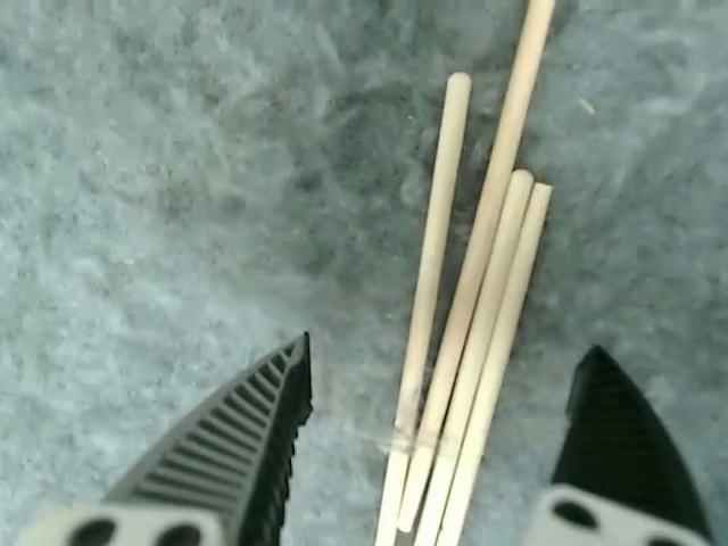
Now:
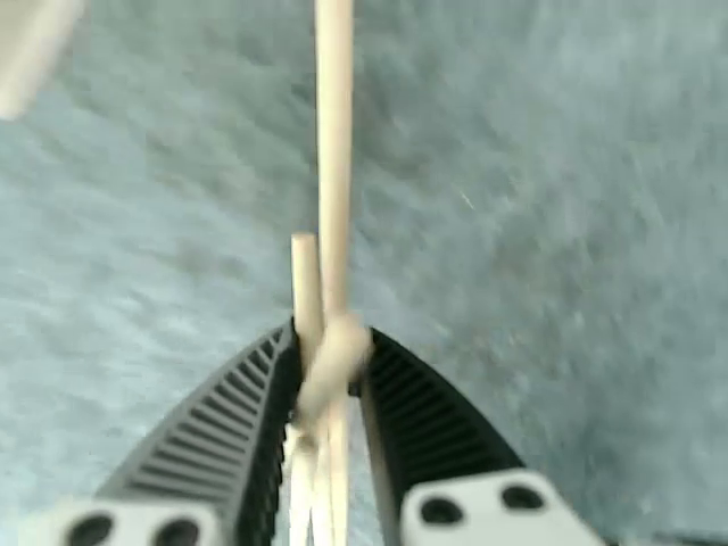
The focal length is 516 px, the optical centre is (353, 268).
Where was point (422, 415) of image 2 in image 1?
on the gripper
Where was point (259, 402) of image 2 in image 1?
on the gripper
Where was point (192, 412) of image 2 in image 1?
on the gripper
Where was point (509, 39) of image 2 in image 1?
out of view
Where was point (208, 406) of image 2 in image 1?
on the gripper
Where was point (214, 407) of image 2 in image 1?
on the gripper
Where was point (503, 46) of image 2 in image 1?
out of view
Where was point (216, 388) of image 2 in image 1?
on the gripper
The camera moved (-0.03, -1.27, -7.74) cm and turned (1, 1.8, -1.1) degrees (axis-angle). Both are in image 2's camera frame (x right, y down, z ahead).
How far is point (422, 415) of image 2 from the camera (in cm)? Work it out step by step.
In image 1: it moves with the camera, so can't triangulate
Estimated depth: about 9.7 cm
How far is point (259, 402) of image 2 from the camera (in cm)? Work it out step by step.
In image 1: it moves with the camera, so can't triangulate
Estimated depth: about 10.1 cm
